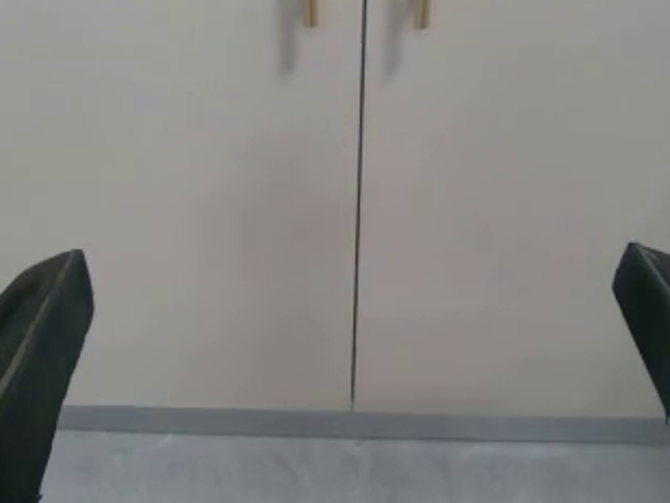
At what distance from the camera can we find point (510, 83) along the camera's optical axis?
1.924ft

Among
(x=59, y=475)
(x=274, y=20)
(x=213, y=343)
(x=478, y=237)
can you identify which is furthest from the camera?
(x=59, y=475)

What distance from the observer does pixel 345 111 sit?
0.603 meters

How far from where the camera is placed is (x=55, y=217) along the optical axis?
66.4cm

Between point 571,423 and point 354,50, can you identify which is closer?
point 354,50

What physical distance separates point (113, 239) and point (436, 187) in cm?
30.6

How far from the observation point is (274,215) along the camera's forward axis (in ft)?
2.178

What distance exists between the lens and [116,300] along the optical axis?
2.372ft

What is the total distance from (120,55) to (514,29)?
1.006 ft

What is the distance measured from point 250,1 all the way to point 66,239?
293mm

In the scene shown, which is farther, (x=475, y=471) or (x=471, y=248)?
(x=475, y=471)

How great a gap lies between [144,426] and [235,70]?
51.1 centimetres

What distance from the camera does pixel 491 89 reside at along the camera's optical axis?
59.0 cm

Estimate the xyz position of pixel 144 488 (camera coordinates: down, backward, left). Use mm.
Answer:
(294, -856, 238)

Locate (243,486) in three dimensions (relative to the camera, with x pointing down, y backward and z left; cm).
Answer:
(29.2, -86.3, 11.4)

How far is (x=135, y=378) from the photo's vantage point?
2.604 feet

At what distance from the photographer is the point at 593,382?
0.792 metres

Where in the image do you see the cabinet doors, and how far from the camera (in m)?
[361,144], 0.622 m
